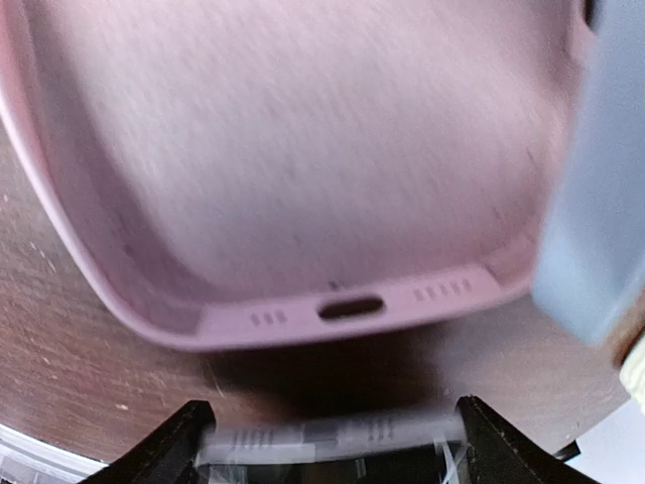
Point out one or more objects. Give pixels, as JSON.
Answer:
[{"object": "pink case", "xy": [282, 151]}]

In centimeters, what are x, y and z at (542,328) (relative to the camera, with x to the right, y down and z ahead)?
(7.3, 3.0, 9.8)

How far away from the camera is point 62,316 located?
76mm

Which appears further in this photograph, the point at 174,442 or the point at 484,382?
the point at 484,382

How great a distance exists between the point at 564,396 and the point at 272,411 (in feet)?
0.534

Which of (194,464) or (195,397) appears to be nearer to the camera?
(194,464)

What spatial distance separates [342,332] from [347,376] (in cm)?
5.5

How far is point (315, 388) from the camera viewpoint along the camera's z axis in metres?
0.102

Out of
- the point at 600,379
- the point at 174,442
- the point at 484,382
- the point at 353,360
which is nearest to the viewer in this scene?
the point at 174,442

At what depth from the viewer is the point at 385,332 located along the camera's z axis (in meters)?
0.088

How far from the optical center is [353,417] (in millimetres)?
120

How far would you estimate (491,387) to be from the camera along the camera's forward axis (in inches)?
4.71

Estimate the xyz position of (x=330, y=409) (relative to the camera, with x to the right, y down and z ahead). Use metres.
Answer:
(0.001, 0.061, 0.114)

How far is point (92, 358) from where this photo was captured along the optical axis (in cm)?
8.8

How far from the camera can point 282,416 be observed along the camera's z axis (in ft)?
0.376

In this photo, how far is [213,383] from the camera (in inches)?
3.84

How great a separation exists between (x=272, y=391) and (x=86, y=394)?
0.260 feet

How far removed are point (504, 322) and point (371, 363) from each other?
42 mm
